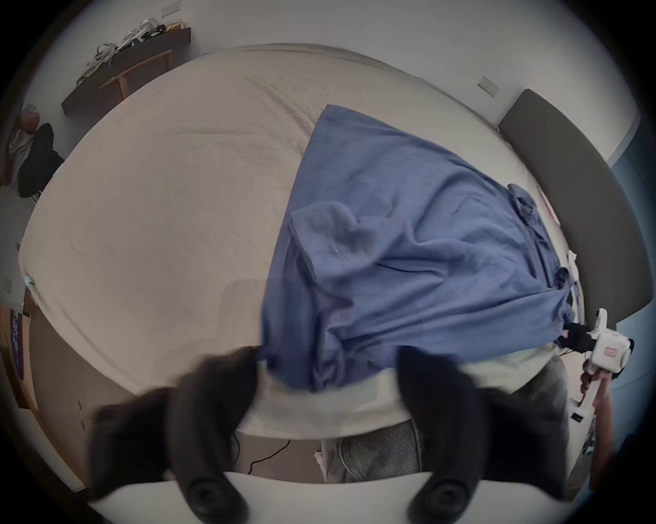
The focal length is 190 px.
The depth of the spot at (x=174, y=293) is 11 cm.
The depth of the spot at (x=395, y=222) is 18 cm.
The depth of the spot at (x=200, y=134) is 18 cm.
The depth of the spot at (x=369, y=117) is 26 cm.
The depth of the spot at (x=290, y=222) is 15 cm.
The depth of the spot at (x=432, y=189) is 21 cm.
